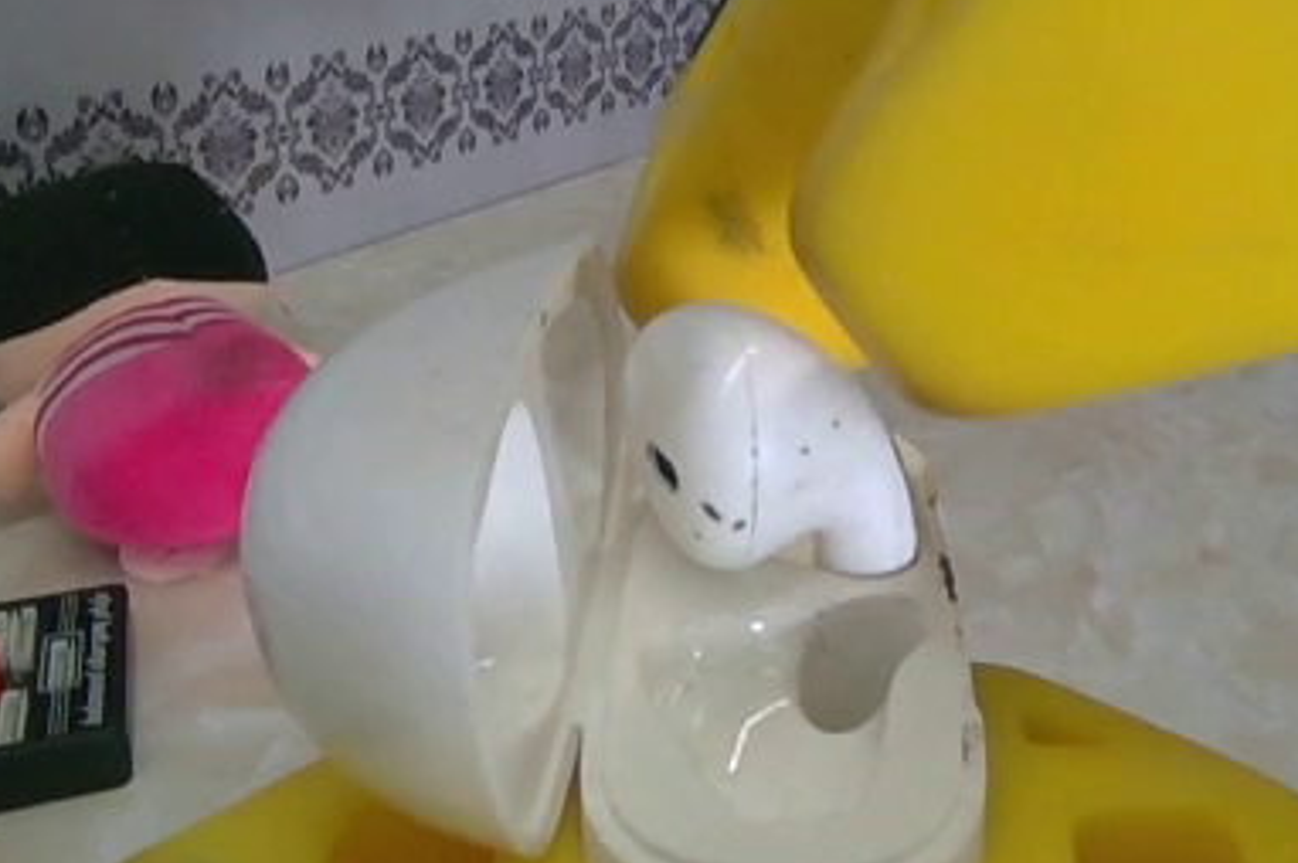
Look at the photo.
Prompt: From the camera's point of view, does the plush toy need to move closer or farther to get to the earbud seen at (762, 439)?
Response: closer

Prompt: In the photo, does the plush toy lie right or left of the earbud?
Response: left

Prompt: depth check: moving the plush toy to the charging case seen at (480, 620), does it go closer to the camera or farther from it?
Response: closer

